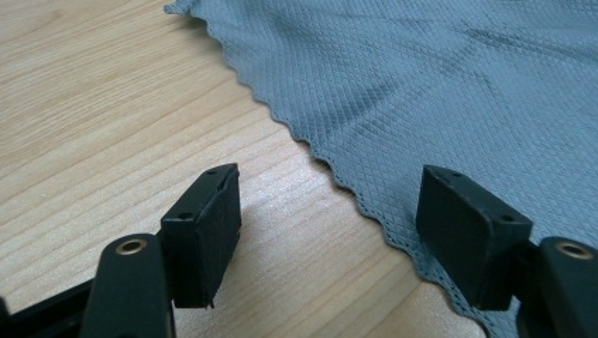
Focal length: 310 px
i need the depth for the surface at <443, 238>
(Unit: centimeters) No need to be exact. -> 8 centimeters.
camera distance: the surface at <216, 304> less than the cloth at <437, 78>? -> Yep.
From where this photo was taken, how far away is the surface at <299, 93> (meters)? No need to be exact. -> 0.14 meters.
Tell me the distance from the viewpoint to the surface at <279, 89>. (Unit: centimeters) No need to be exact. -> 14 centimeters.
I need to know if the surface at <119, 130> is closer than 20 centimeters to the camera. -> Yep.
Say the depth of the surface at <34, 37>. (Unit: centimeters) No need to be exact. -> 16 centimeters.
